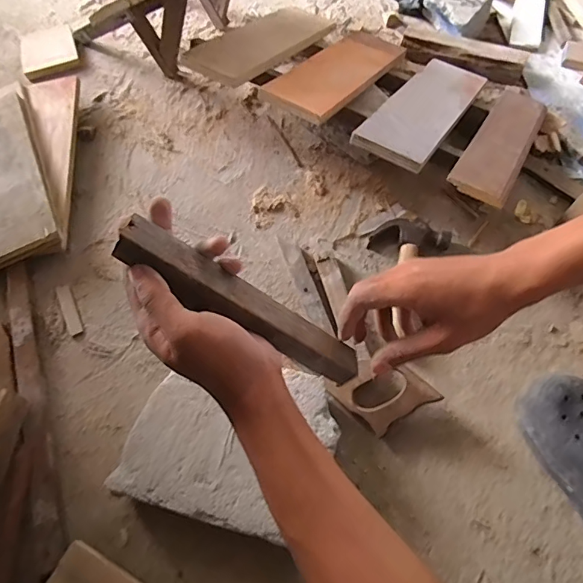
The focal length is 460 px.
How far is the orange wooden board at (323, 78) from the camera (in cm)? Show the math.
Edge pixels: (286, 109), (394, 44)
Actual size: about 22.3 cm
Apparent size = sqrt((394 - 286)^2 + (109 - 44)^2) = 126 px
Distance from the camera = focal length * actual size / apparent size = 460 * 22.3 / 126 = 81.4 cm
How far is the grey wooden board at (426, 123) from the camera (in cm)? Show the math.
Edge pixels: (453, 65), (382, 158)
Actual size: about 19.4 cm
Apparent size = sqrt((453 - 382)^2 + (158 - 65)^2) = 117 px
Distance from the camera = focal length * actual size / apparent size = 460 * 19.4 / 117 = 76.3 cm
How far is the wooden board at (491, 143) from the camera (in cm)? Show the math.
Edge pixels: (526, 94), (474, 199)
Actual size: about 19.1 cm
Apparent size = sqrt((526 - 474)^2 + (199 - 94)^2) = 117 px
Distance from the camera = focal length * actual size / apparent size = 460 * 19.1 / 117 = 75.1 cm
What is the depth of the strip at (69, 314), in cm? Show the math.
Edge pixels: (61, 286), (77, 336)
Actual size: about 8.3 cm
Apparent size = sqrt((77 - 61)^2 + (336 - 286)^2) = 52 px
Distance from the camera = focal length * actual size / apparent size = 460 * 8.3 / 52 = 73.4 cm
